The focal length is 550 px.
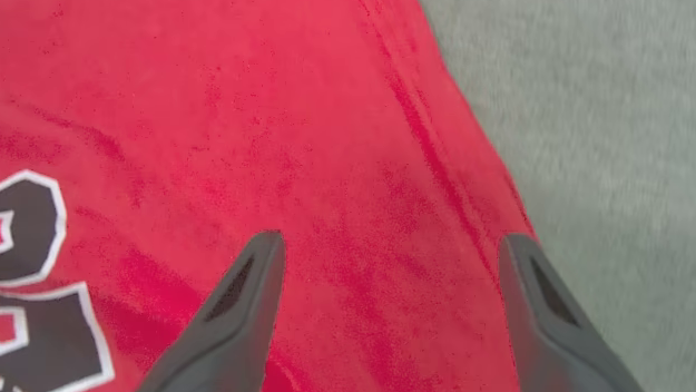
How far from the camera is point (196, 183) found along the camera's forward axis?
7.33 inches

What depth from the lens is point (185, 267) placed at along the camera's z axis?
179mm

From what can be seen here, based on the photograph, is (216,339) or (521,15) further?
(521,15)

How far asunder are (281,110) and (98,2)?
0.083 m

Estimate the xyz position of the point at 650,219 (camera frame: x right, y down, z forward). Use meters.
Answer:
(0.095, 0.008, 0.166)

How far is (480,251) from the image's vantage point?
16.6cm

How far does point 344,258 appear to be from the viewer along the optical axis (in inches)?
6.82

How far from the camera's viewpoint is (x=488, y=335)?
16.0 centimetres

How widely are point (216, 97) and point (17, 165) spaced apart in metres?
0.073

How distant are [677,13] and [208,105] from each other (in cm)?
16.1

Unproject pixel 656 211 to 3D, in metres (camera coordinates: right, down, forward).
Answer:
(0.097, 0.005, 0.167)

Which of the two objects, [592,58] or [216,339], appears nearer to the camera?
[216,339]

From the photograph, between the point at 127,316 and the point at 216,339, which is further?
the point at 127,316

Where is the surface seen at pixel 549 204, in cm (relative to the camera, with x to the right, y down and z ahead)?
(6.5, 0.3, 17.2)

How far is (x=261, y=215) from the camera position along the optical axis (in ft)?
0.591

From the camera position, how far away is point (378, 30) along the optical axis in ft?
0.608

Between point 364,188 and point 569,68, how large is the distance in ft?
0.260

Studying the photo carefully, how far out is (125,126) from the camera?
0.195 meters

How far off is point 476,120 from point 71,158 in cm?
13.7

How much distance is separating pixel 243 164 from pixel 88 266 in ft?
0.196

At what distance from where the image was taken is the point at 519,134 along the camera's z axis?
6.96 inches
